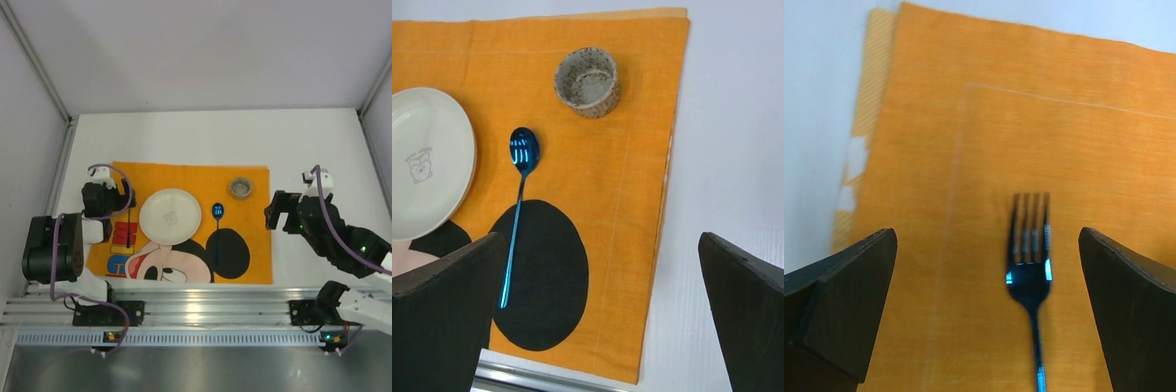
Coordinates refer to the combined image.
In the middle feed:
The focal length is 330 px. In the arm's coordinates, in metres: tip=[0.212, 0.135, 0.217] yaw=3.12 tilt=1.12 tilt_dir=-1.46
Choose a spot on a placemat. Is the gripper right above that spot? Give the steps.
Placemat: at (626, 174)
Going straight down, the gripper lands at: (652, 257)
Error right in the picture ≈ -0.026 m
Error up in the picture ≈ 0.088 m
Picture right, in the arm's axes = (cos(yaw), sin(yaw)) = (cos(3.12), sin(3.12)) = (-1.000, 0.022)
Picture up, in the arm's axes = (-sin(yaw), cos(yaw)) = (-0.022, -1.000)
Move = error right * picture right + error up * picture up = -0.026 * (-1.000, 0.022) + 0.088 * (-0.022, -1.000) = (0.024, -0.089) m
New position = tip + move = (0.212, 0.135) + (0.024, -0.089) = (0.236, 0.046) m
Distance to move = sqrt(0.024^2 + (-0.089)^2) = 0.092 m
Lined up (within 0.02 m)? 0.092 >= 0.02, so no
